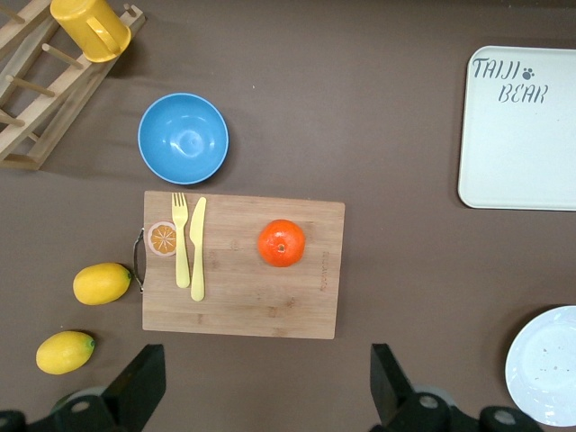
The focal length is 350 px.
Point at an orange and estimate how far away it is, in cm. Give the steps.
Position in the image: (283, 238)
Edge pixels: (257, 243), (304, 243)
Apparent size = 304 - 257 = 47 px
True size ≈ 7.2 cm
Depth = focal length × true size / apparent size = 350 × 7.2 / 47 = 53.6 cm
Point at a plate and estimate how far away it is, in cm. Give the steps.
Position in the image: (518, 128)
Edge pixels: (516, 208), (520, 48)
Apparent size = √((520 - 516)² + (208 - 48)²) = 160 px
True size ≈ 26.9 cm
Depth = focal length × true size / apparent size = 350 × 26.9 / 160 = 58.8 cm
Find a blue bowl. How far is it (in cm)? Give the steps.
Position in the image: (183, 130)
Edge pixels: (183, 93), (183, 184)
Apparent size = 184 - 93 = 91 px
True size ≈ 13.7 cm
Depth = focal length × true size / apparent size = 350 × 13.7 / 91 = 52.7 cm
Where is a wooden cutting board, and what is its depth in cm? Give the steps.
Position in the image: (255, 299)
Edge pixels: (147, 260), (338, 271)
Apparent size = √((338 - 147)² + (271 - 260)²) = 191 px
True size ≈ 32.1 cm
Depth = focal length × true size / apparent size = 350 × 32.1 / 191 = 58.8 cm
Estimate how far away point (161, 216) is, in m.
0.570
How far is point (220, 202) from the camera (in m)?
0.573
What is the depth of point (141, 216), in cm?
58.3
